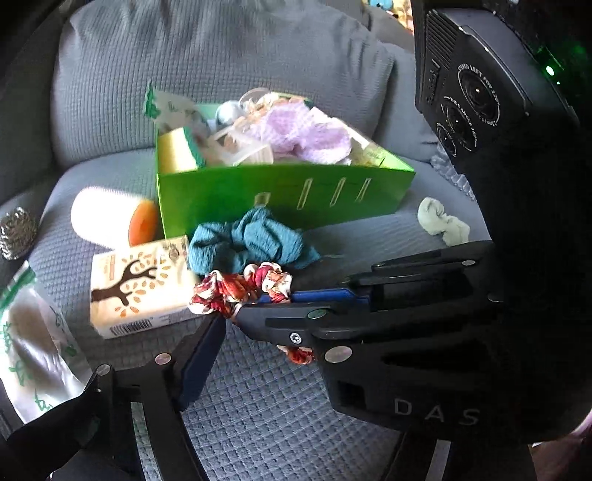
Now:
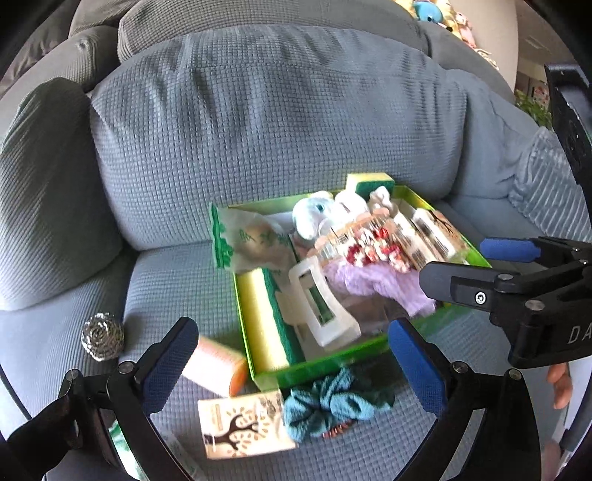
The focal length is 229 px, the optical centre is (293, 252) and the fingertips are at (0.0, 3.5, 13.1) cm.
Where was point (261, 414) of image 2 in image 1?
[162, 258]
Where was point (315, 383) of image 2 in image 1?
[227, 222]
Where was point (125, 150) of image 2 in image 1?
[85, 53]
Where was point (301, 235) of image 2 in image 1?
[222, 119]
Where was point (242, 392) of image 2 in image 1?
[143, 243]
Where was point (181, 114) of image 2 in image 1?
[142, 27]
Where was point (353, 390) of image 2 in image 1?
[270, 219]
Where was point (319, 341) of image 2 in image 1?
[231, 164]
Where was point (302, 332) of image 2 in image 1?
[214, 164]
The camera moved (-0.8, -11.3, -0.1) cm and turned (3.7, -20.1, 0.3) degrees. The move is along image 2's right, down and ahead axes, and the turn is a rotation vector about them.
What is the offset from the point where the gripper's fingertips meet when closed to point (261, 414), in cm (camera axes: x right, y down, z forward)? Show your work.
Match in image 1: (162, 258)
Lens distortion: too large to triangulate
Estimated depth ≈ 14.3 cm
Right of the camera ≈ -2.5 cm
Down from the camera ≈ 12.6 cm
Offset = (right, down, depth) - fingertips = (-2.5, 12.6, 14.3) - (0.0, 3.5, 13.1) = (-2.5, 9.1, 1.2) cm
Between the fingers? no
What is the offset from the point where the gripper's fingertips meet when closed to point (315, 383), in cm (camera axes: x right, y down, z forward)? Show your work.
Match in image 1: (227, 222)
Lens distortion: too large to triangulate
Estimated depth ≈ 15.9 cm
Right of the camera ≈ 1.8 cm
Down from the camera ≈ 10.3 cm
Offset = (right, down, depth) - fingertips = (1.8, 10.3, 15.9) - (0.0, 3.5, 13.1) = (1.8, 6.8, 2.8) cm
Between the fingers? no
